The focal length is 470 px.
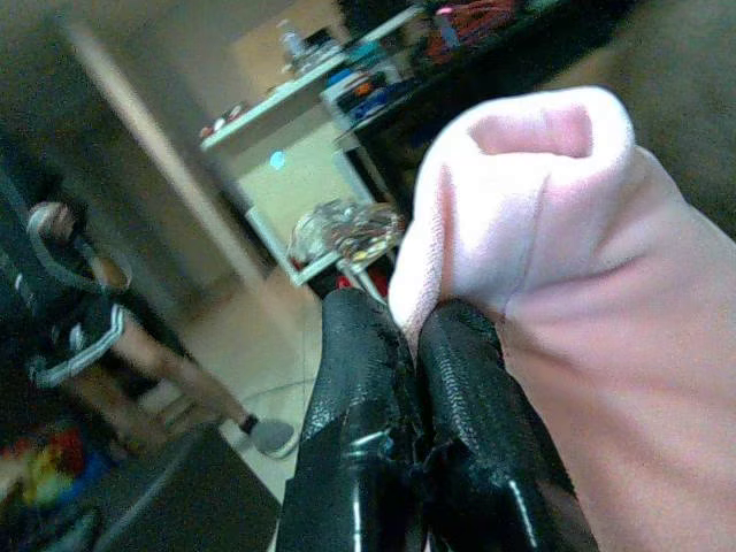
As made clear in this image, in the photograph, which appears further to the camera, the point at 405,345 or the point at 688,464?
the point at 688,464

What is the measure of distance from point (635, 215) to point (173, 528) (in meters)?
1.075

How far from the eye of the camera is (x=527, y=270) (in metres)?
0.096

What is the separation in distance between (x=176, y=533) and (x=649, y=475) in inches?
41.61

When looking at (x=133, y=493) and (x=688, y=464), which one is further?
(x=133, y=493)

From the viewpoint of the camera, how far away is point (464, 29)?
4.567 ft

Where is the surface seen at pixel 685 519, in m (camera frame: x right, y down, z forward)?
(0.064, 0.050, 0.095)

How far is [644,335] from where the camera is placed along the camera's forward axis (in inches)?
4.08

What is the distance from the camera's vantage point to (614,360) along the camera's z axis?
10.2cm

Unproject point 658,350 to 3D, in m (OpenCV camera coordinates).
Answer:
(0.065, 0.017, 0.105)

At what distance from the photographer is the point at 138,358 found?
1.234m

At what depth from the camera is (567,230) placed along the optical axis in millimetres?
92

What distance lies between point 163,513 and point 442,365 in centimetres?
105.8

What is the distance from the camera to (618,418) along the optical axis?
0.101 m

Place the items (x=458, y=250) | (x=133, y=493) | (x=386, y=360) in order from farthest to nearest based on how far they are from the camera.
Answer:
(x=133, y=493), (x=458, y=250), (x=386, y=360)

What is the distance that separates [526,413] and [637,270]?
0.182ft

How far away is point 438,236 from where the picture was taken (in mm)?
90

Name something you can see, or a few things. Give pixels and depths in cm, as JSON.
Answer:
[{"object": "pink fabric", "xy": [599, 300], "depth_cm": 10.0}]
